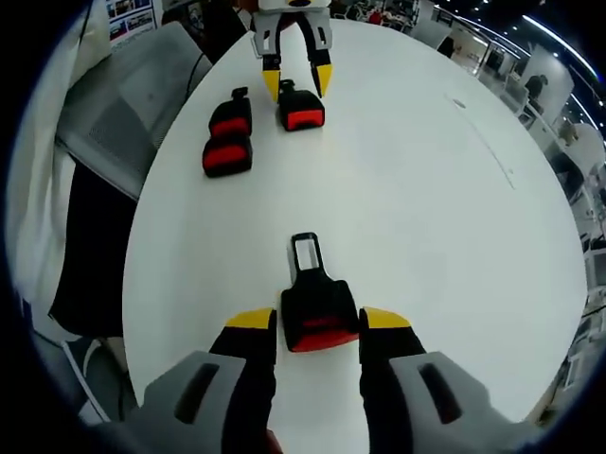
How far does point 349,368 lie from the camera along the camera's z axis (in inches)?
5.03

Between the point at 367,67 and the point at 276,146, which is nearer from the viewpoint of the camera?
the point at 276,146

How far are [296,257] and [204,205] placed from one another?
11.2cm

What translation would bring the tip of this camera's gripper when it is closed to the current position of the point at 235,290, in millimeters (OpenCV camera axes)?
(-64, -8, 26)

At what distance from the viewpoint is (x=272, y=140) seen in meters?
0.23

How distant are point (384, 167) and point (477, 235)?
0.500 ft

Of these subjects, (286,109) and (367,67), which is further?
(367,67)

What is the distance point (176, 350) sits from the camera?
4.78 inches

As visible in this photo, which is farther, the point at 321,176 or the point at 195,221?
the point at 321,176

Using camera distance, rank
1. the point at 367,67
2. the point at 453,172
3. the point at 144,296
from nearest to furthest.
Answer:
1. the point at 144,296
2. the point at 453,172
3. the point at 367,67

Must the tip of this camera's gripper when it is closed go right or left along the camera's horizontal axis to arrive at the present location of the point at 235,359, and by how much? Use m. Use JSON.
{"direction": "left", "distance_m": 0.032}

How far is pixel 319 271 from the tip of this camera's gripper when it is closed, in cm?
3.4

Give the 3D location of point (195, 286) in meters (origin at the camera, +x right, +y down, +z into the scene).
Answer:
(-0.099, 0.053, 0.150)

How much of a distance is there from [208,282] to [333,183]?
154 mm

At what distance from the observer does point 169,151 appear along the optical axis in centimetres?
22.2

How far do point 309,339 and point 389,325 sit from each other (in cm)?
5.4

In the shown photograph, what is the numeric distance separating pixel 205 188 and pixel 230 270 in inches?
3.82

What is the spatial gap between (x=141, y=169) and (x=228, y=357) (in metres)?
0.29

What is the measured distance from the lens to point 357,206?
193 mm

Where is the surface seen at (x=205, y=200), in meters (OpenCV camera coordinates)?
(-0.107, -0.027, 0.189)

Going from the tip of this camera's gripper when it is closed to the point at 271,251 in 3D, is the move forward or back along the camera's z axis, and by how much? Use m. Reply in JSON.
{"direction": "forward", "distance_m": 0.044}

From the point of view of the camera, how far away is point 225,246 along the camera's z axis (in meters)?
0.17

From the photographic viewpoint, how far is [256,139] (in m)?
0.23

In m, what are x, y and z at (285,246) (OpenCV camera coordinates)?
(-0.020, 0.018, 0.172)

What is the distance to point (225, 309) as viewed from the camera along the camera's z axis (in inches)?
5.67

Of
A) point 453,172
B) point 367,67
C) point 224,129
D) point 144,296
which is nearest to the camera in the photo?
point 144,296

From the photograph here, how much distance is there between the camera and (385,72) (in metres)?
0.36
